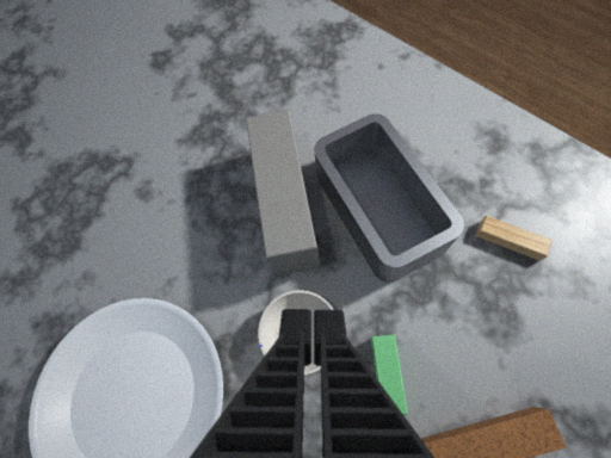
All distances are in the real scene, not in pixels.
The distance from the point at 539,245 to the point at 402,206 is 4.1 inches.
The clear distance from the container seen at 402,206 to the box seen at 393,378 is 1.6 inches.
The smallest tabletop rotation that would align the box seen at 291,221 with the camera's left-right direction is 80°.
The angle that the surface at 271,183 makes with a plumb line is 90°.
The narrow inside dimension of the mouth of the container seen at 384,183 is 2.0 inches.
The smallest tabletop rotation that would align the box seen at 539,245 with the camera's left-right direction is 27°.
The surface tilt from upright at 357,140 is 0°.
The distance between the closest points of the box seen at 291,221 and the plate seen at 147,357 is 2.7 inches.
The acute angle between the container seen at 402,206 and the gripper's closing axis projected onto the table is 63°.
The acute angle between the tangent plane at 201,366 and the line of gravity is 69°.
